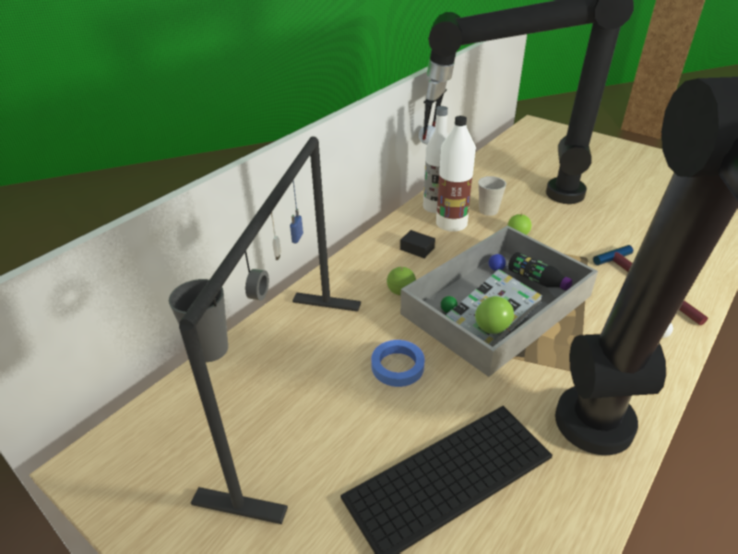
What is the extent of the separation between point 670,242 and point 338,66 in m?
2.897

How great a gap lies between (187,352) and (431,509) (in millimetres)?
486

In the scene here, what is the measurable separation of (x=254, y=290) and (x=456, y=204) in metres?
0.819

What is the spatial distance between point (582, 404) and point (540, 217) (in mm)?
743

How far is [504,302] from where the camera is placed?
46.38 inches

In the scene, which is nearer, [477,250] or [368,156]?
[477,250]

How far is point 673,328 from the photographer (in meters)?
1.277

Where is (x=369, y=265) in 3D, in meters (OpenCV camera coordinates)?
(0.001, -0.030, 1.475)

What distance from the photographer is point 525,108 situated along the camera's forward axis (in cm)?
378.5

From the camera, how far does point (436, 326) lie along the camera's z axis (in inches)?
48.60

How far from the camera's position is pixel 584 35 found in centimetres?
377.5

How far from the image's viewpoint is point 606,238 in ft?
5.095

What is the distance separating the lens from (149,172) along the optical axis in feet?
10.381

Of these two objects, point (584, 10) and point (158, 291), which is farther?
point (584, 10)

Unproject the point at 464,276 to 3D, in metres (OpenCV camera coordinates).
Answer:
(0.238, -0.001, 1.426)

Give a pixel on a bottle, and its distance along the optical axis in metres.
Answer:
(538, 271), 1.344 metres

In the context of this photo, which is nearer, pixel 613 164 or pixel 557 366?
pixel 557 366

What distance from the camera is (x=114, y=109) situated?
3038mm
